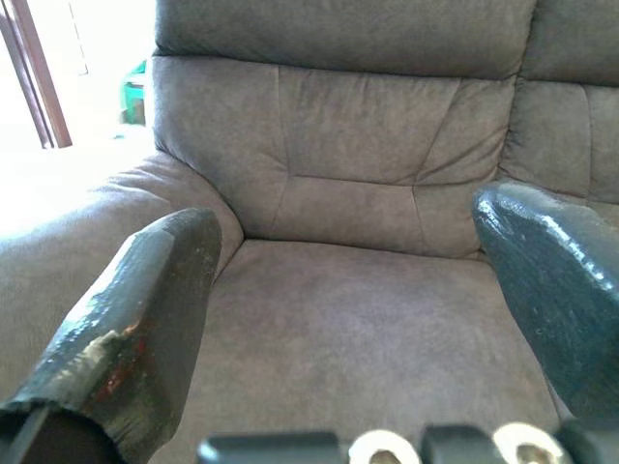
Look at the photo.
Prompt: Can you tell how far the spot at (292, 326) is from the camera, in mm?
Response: around 511mm

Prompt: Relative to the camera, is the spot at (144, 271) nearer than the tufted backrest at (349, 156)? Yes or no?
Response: yes

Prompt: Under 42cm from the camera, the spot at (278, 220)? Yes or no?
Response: no

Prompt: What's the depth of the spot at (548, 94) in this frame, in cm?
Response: around 63.8cm

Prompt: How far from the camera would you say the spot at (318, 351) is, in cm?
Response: around 47.5cm

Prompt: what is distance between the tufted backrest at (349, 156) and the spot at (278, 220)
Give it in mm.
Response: around 173mm

